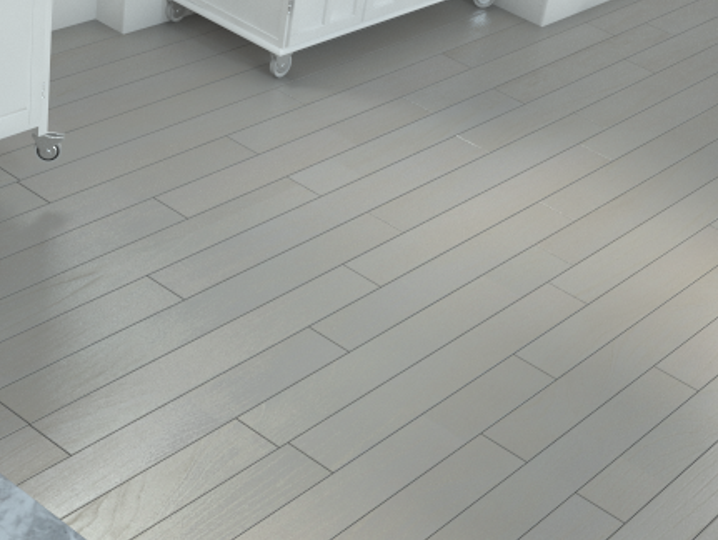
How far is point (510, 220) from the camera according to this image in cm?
417

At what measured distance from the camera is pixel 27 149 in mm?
4077

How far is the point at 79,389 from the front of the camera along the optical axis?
3.24 m

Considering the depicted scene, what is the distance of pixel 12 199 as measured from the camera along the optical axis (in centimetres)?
385

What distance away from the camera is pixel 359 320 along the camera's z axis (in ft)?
11.9

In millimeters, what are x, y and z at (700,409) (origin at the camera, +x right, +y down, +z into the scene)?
(829, 337, 3547)

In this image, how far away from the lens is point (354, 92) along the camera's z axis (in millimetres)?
4697

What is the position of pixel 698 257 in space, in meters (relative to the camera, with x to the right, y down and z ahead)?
(0.96, -0.04, 4.17)

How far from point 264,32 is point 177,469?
194 cm

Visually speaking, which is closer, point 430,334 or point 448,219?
point 430,334

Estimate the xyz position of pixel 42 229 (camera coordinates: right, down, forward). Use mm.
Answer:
(-795, -101, 3755)

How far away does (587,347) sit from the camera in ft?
12.1

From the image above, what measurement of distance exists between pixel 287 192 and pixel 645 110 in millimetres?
1458

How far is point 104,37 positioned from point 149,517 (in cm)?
221

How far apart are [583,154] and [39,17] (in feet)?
5.95

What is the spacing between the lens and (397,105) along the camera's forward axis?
467cm

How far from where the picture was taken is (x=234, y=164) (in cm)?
419

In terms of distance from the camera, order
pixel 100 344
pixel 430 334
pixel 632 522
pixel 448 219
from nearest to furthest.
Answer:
pixel 632 522 → pixel 100 344 → pixel 430 334 → pixel 448 219

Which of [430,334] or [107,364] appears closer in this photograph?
[107,364]

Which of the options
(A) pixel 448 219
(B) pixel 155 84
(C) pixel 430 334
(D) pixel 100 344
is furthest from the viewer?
(B) pixel 155 84

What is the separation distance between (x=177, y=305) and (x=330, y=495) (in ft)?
2.39

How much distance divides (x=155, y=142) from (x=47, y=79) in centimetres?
59

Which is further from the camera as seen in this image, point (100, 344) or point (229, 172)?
point (229, 172)
